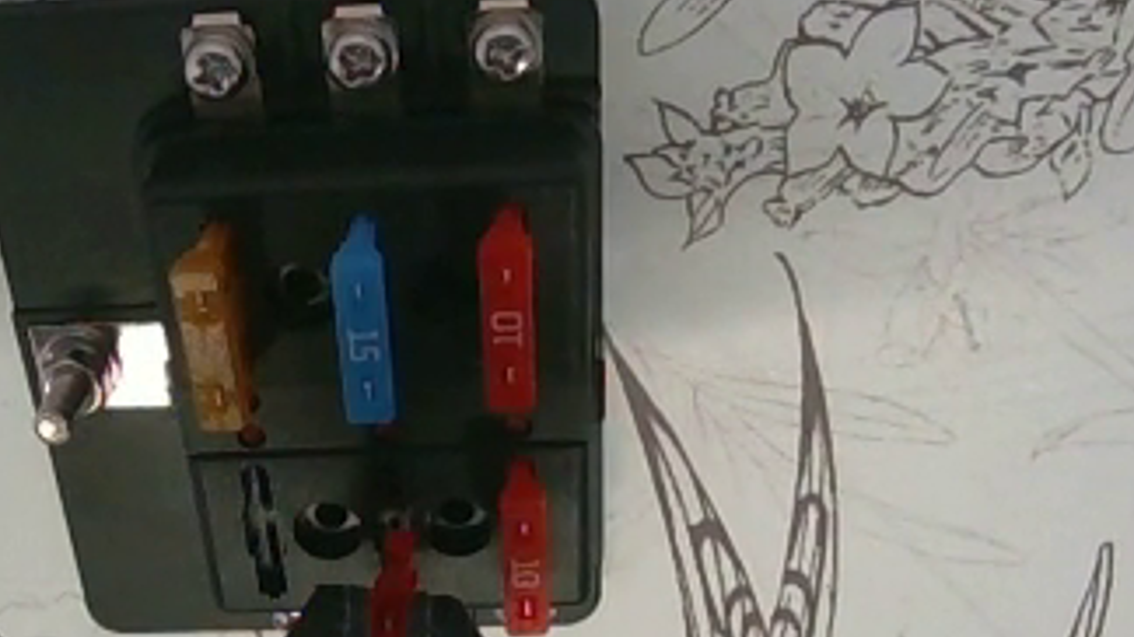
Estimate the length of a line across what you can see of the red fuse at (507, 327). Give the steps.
True span ~ 2.3 cm
Opposite edges: (504, 208), (510, 418)
Span in the image = sqrt((510 - 504)**2 + (418 - 208)**2) = 210 px
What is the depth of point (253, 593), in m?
0.171
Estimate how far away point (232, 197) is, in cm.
14.1
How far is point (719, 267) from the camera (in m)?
0.163
